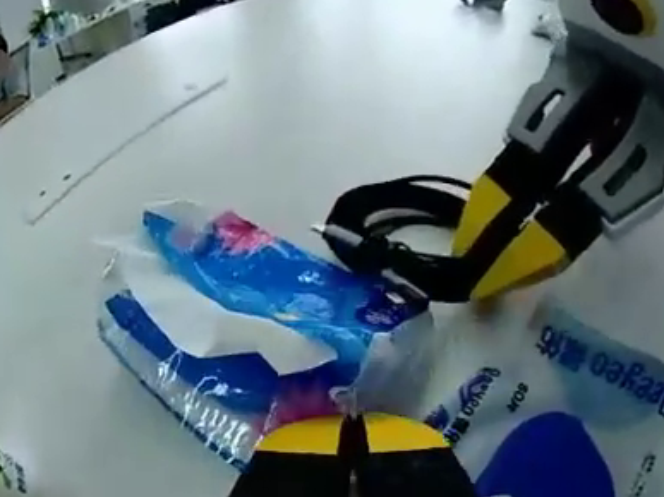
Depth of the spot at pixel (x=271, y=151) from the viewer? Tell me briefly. Its depth is about 292 millimetres.
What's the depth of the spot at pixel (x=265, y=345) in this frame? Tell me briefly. It's 115 millimetres away.
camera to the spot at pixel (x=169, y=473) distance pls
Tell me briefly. It's 133 millimetres away.
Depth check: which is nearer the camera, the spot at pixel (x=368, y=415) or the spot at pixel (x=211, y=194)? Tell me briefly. Closer: the spot at pixel (x=368, y=415)
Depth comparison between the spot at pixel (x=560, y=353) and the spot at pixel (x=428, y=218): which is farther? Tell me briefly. My answer is the spot at pixel (x=428, y=218).
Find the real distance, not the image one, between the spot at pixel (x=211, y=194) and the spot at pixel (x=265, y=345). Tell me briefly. It's about 177 millimetres.
